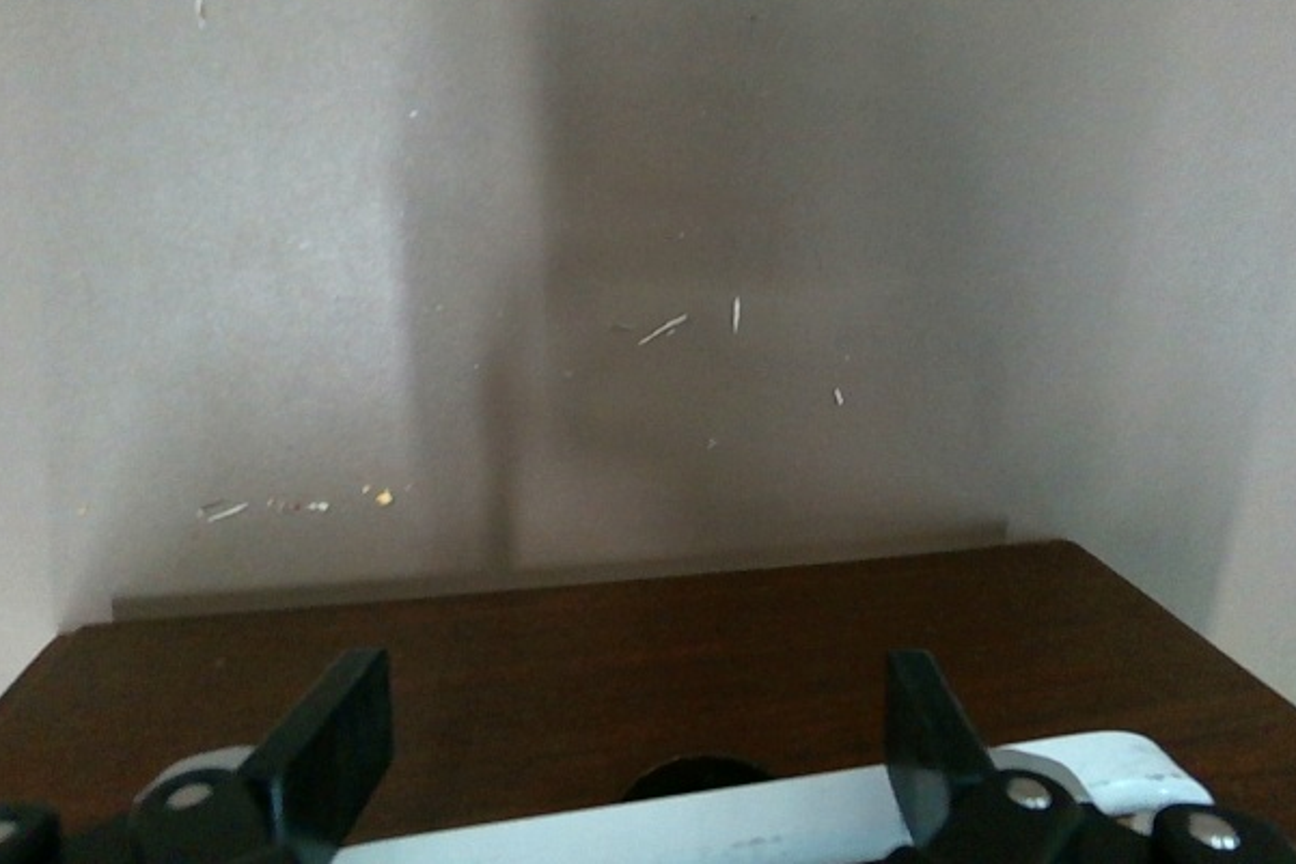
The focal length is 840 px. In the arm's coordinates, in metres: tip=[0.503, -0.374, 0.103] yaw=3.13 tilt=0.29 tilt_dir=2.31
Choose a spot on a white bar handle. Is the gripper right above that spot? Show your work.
White bar handle: at (704, 824)
Where the gripper would land: (584, 449)
Gap right in the picture ≈ 0.008 m
Gap up in the picture ≈ -0.015 m
Picture right, in the arm's axes = (cos(yaw), sin(yaw)) = (cos(3.13), sin(3.13)) = (-1.000, 0.012)
Picture up, in the arm's axes = (-sin(yaw), cos(yaw)) = (-0.012, -1.000)
Move = gap right * picture right + gap up * picture up = 0.008 * (-1.000, 0.012) + (-0.015) * (-0.012, -1.000) = (-0.008, 0.015) m
Target = tip + move = (0.503, -0.374) + (-0.008, 0.015) = (0.495, -0.359) m
Distance to move = sqrt((-0.008)^2 + 0.015^2) = 0.017 m
Lined up (within 0.02 m)? 0.017 < 0.02, so yes
